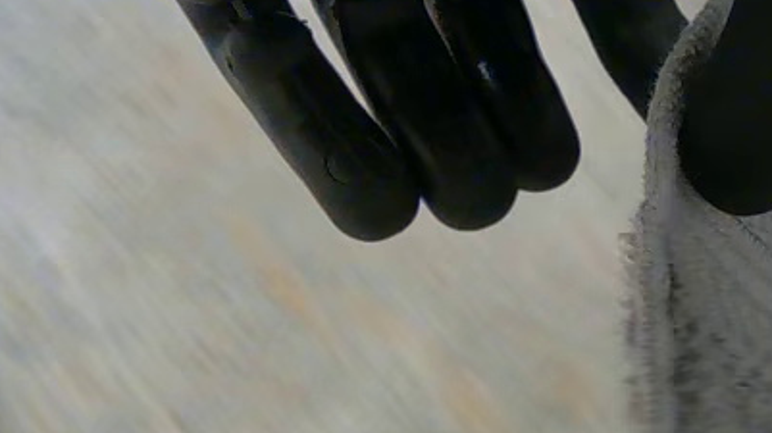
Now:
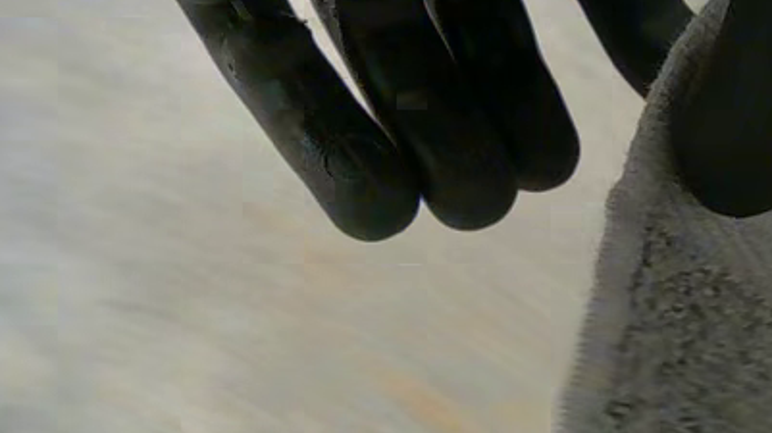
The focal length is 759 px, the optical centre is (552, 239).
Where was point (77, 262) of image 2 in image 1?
out of view
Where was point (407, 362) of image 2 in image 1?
[273, 239]
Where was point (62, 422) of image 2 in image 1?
out of view
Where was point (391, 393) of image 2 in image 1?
[249, 265]
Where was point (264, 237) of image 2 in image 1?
[169, 83]
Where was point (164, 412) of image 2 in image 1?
[20, 226]
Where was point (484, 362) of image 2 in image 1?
[347, 258]
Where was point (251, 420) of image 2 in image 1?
[104, 255]
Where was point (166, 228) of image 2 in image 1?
[74, 49]
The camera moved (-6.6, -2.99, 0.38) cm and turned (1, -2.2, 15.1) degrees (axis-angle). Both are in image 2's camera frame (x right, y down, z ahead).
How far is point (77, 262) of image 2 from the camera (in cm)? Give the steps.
Same point in image 1: out of view, so can't triangulate
Depth by eye ≈ 57.9 cm
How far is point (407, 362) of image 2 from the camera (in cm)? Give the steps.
Same point in image 1: (273, 239)
Lens distortion: small
Corrected for the turn = (273, 239) rotated by (-1, 2.2, -15.1) degrees = (316, 320)
Parallax in x = 316 - 407 = -91 px
Pixels from centre = 316 - 552 = -236 px
Depth = (focal length × move right - pixels from centre × move ahead) / parallax = (759 × (-6.6) - (-236) × 0.38) / (-91) = (-5009.4 - (-89.68)) / (-91) = -4919.72 / (-91) = 54.1 cm
